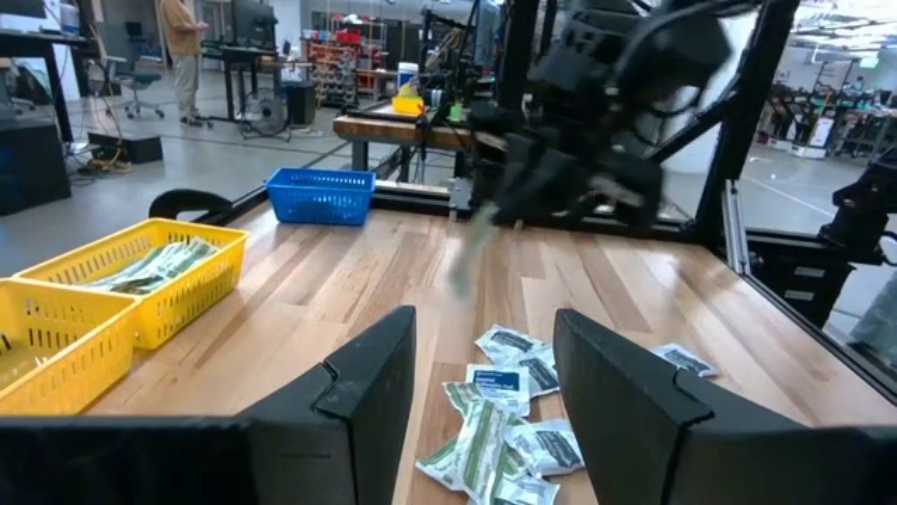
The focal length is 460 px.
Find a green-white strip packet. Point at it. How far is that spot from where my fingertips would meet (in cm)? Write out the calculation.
Where the fingertips would meet: pixel (493, 337), depth ~ 11.0 cm
Green-white strip packet: pixel (481, 436), depth ~ 31.1 cm
Ahead = object depth - fingertip depth = 31.1 - 11.0 = 20.1 cm
Right of the fingertips ~ 1.1 cm
Down from the fingertips ~ 10.3 cm
Total distance = sqrt(ahead**2 + right**2 + down**2) = sqrt(20.1**2 + 1.1**2 + 10.3**2) = 22.6 cm
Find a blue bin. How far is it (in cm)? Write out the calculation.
Pixel: (323, 197)
Edge pixels: (267, 194), (368, 198)
Span in the image = sqrt((368 - 267)**2 + (198 - 194)**2) = 101 px
Real span ~ 14.2 cm
Depth = focal length * real span / span in the image = 460 * 14.2 / 101 = 64.7 cm
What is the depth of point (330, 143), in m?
3.969
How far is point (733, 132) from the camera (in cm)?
66.1
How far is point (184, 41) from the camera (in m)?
3.826
